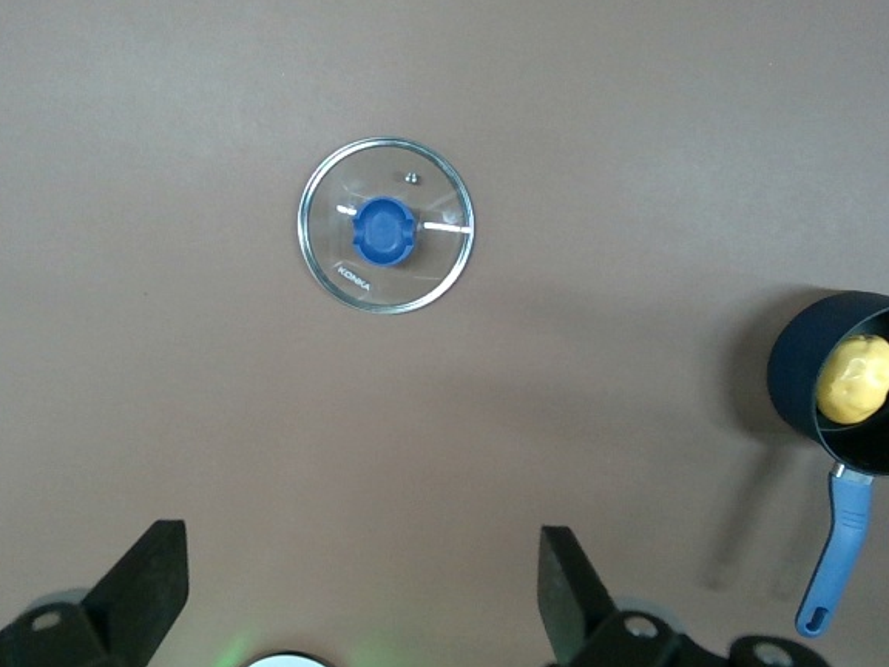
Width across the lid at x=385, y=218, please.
17.1cm
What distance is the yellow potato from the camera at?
56.8cm
